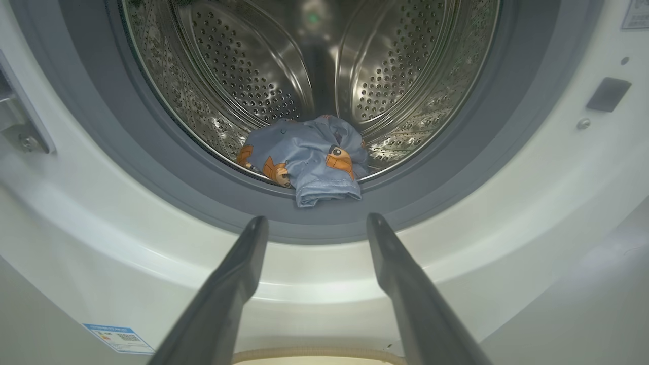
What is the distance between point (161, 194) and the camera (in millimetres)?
190

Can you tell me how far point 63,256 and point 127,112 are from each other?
153 mm

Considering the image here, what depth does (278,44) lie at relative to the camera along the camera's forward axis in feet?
1.357

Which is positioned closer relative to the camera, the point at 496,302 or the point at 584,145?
the point at 584,145

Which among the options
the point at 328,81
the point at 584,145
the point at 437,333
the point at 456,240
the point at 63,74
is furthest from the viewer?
the point at 328,81

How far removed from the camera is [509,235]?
223 millimetres

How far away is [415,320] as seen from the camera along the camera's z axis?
0.201ft

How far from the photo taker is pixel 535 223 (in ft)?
0.695

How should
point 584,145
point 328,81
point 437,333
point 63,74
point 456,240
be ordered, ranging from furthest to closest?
point 328,81 → point 456,240 → point 584,145 → point 63,74 → point 437,333

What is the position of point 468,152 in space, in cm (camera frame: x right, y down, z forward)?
(11.3, -1.9, 19.2)

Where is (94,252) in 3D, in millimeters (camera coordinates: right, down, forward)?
(-194, 64, 201)

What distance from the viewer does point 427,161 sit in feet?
0.737

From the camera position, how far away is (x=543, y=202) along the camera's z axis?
205 mm

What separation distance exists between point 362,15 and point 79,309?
54.1 centimetres

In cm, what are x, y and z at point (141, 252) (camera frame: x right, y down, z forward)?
(-16.5, 6.9, 21.9)

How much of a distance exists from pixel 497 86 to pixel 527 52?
2.8 cm

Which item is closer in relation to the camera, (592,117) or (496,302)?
(592,117)

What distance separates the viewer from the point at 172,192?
19.1 centimetres

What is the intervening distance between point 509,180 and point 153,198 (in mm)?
286

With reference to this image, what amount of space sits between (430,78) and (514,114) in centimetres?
28.6

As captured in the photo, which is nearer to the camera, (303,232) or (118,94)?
(118,94)

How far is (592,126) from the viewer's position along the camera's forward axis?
0.169 m

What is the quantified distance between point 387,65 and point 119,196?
1.363 feet
